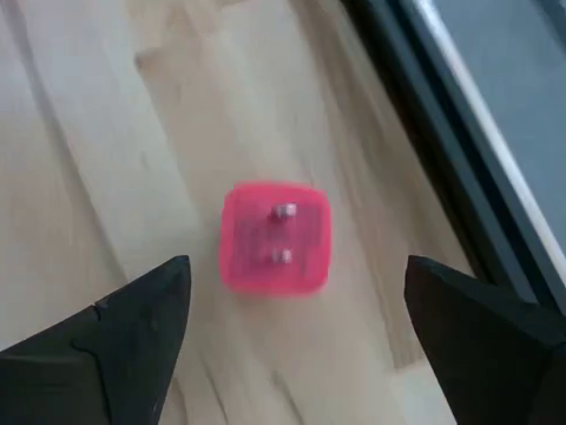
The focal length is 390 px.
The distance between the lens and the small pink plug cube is 0.12 metres.
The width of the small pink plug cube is 0.03 metres.
